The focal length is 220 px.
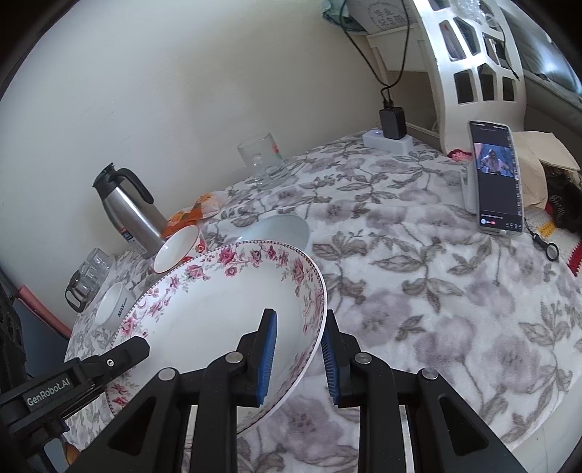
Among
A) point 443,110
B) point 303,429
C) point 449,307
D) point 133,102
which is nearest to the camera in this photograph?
point 303,429

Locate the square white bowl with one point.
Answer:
[112, 309]

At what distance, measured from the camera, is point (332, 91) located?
493 millimetres

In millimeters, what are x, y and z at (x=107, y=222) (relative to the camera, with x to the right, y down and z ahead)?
(-689, -126, 600)

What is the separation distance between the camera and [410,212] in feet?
0.921

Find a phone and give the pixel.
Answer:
(496, 178)

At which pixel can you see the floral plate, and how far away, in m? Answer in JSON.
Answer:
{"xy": [218, 309], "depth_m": 0.182}

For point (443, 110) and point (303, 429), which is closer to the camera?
point (303, 429)

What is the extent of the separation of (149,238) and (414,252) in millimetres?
588

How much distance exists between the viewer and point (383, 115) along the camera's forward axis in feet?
1.187

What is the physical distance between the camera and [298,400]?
7.26 inches

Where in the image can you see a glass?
[263,160]

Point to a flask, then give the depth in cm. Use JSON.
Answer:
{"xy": [127, 211], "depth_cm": 44.2}

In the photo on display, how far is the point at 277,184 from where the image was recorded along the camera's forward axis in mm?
477

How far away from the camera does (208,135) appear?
522 millimetres

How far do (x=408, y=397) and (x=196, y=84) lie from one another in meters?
0.685

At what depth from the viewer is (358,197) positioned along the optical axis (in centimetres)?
34.8

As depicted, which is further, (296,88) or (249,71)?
(296,88)

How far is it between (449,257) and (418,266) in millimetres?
42

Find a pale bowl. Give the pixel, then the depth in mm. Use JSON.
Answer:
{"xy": [280, 227], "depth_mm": 307}

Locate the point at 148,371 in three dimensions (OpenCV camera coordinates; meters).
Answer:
(-0.124, 0.096, 0.140)

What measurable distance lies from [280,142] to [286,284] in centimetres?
53.4

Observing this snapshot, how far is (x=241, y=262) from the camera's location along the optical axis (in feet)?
0.668
